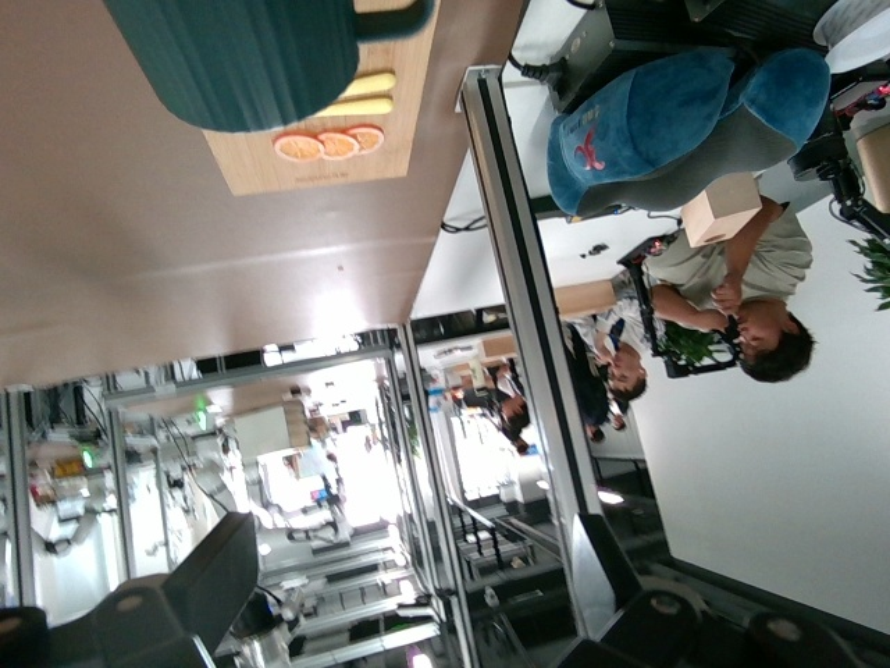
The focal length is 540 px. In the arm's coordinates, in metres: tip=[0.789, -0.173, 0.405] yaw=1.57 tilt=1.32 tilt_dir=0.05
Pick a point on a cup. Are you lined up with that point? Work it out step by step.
Cup: at (238, 56)
Where the gripper would land if it went straight down: (324, 105)
Error right in the picture ≈ -0.020 m
Error up in the picture ≈ 0.025 m
Picture right, in the arm's axes = (cos(yaw), sin(yaw)) = (cos(1.57), sin(1.57)) = (0.001, 1.000)
Picture up, in the arm's axes = (-sin(yaw), cos(yaw)) = (-1.000, 0.001)
Move = error right × picture right + error up × picture up = -0.020 × (0.001, 1.000) + 0.025 × (-1.000, 0.001) = (-0.025, -0.020) m
Goal = tip + move = (0.789, -0.173) + (-0.025, -0.020) = (0.764, -0.193) m
Distance to move = √((-0.025)² + (-0.020)²) = 0.032 m
Lined up (within 0.02 m)? 0.032 ≥ 0.02, so no
